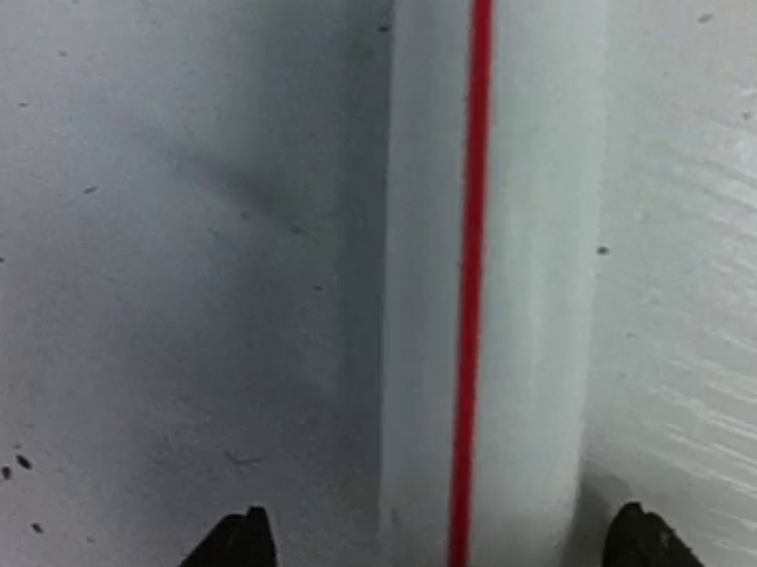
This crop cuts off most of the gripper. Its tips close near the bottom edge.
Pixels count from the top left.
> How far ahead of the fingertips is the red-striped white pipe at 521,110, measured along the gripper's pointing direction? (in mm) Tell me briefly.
26 millimetres in the pointing direction.
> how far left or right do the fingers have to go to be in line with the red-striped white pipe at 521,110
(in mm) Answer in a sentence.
It comes to 9 millimetres right.
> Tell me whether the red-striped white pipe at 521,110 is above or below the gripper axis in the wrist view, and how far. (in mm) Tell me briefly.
Looks like 55 millimetres up.
